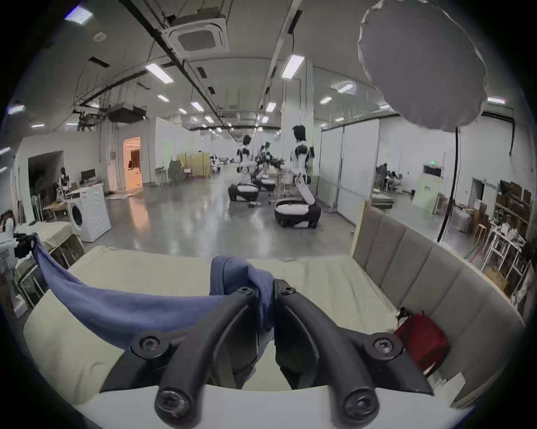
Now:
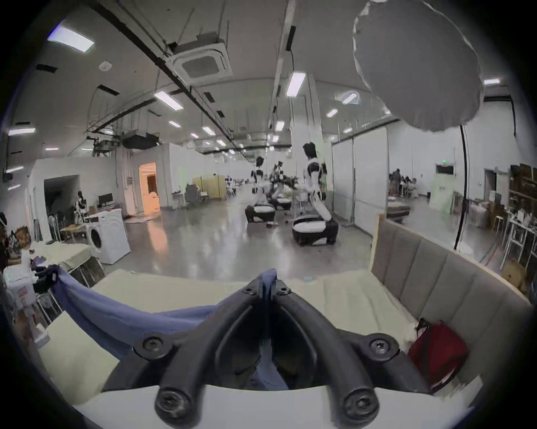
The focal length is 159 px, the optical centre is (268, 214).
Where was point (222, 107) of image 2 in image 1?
[214, 84]
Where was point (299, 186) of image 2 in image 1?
[284, 167]
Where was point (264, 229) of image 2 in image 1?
[246, 209]
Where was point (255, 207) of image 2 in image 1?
[239, 186]
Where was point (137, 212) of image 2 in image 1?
[119, 188]
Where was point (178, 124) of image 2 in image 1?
[167, 98]
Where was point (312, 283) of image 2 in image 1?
[293, 264]
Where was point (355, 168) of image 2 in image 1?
[343, 158]
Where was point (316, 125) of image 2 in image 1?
[308, 110]
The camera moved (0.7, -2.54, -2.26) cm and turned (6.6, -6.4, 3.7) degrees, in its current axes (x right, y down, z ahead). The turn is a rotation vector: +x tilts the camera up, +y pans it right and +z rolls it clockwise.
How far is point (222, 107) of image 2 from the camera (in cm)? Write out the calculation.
Same point in image 1: (214, 84)
Lens distortion: too large to triangulate
Estimated depth ≈ 672.9 cm
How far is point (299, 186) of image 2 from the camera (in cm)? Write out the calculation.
Same point in image 1: (284, 167)
Lens distortion: small
Corrected for the turn = (284, 167) rotated by (-6.6, 6.4, -3.7) degrees = (299, 184)
Shift in y = 184 - 186 = -2 px, too small to triangulate
Estimated depth ≈ 209.4 cm
